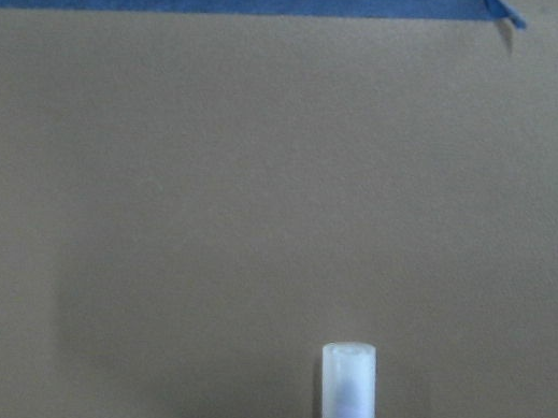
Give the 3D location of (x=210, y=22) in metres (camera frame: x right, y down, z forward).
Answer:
(-0.023, -0.062, 0.163)

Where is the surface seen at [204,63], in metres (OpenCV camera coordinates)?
(-0.024, -0.048, 0.163)

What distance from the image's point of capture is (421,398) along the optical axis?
158 mm

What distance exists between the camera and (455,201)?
0.158 metres

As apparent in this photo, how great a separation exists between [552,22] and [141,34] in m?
0.134

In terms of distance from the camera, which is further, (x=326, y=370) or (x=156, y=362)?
(x=156, y=362)

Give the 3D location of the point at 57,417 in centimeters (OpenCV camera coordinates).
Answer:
(-7.2, 6.8, 16.7)

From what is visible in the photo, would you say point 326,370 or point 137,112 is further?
point 137,112

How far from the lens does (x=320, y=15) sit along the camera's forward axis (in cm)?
16.0

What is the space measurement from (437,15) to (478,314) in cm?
9.7

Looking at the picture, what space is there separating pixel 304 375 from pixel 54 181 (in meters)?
0.103

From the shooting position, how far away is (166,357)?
165mm

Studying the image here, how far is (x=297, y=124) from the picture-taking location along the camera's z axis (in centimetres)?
16.1

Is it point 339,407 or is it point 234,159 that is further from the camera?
point 234,159

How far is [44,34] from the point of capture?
0.166 meters

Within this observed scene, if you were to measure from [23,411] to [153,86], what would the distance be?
11.4cm

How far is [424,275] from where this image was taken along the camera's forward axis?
0.158 metres

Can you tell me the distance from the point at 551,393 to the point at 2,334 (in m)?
0.178

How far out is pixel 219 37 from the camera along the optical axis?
0.162 meters

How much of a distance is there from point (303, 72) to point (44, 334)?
0.395ft

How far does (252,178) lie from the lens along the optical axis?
162mm
